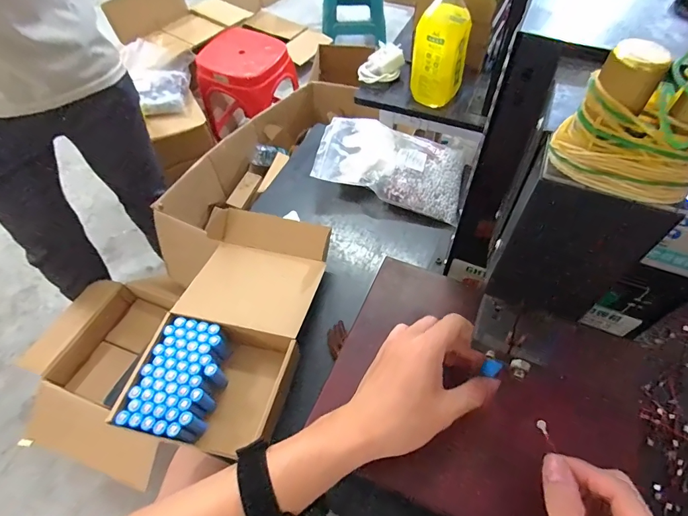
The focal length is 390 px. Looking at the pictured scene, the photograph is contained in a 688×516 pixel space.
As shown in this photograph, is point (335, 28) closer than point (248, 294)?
No

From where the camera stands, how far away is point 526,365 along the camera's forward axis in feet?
0.928

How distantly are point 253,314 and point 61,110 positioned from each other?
26.96 inches

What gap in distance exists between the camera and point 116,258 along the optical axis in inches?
56.89

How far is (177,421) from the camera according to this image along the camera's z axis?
0.430 metres

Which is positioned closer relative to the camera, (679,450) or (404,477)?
(679,450)

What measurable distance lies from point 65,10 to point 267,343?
75.1 centimetres

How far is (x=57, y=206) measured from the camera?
100.8cm

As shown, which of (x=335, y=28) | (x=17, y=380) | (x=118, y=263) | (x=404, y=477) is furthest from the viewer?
(x=335, y=28)

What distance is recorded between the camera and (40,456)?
1.225m

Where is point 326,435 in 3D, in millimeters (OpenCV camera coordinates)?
(-12, 131, 290)

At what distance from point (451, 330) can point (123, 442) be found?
138.7cm

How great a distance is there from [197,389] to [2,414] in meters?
1.163

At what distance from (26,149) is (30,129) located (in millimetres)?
47

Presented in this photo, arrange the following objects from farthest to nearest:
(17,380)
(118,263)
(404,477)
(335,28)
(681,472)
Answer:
(335,28) > (118,263) > (17,380) > (404,477) > (681,472)

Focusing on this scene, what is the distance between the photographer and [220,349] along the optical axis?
0.481 metres

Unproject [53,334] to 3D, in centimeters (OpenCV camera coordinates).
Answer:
(-72.4, 19.2, 104.6)

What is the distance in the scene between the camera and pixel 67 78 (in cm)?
80.6

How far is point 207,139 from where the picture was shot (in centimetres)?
135.5

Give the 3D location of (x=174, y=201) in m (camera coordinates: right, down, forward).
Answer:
(-0.450, -0.152, 1.086)

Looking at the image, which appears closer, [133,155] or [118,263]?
[133,155]

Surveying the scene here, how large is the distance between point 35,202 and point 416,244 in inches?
35.25

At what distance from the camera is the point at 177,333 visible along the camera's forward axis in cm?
48.4
